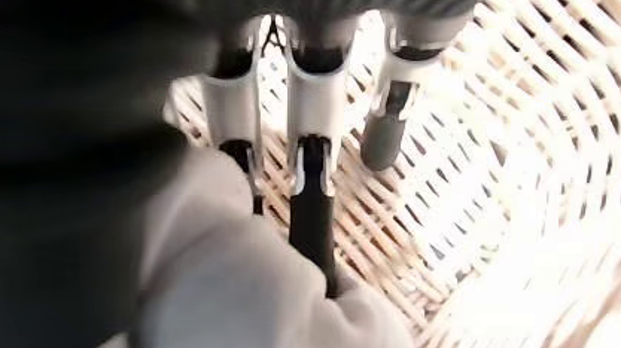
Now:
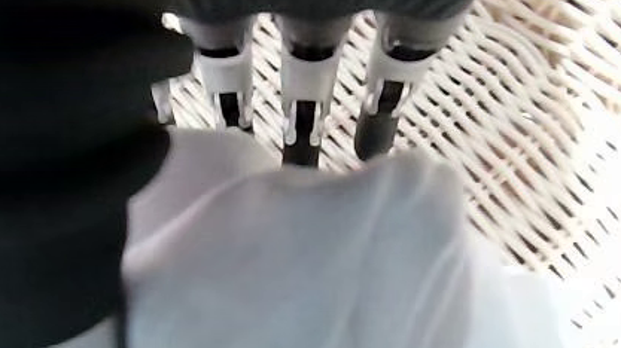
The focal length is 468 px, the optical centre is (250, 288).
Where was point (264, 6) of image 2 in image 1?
on the gripper
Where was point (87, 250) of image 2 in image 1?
on the gripper
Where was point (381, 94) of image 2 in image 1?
on the gripper
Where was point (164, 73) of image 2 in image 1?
on the gripper
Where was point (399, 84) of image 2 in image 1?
on the gripper
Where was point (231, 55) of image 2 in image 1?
on the gripper
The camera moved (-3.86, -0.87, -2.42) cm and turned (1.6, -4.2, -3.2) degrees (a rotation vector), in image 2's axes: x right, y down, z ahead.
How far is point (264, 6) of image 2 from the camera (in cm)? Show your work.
In image 1: it moves with the camera, so can't triangulate
Estimated depth ≈ 8.1 cm
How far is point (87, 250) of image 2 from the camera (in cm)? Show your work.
In image 1: it moves with the camera, so can't triangulate
Estimated depth ≈ 6.6 cm
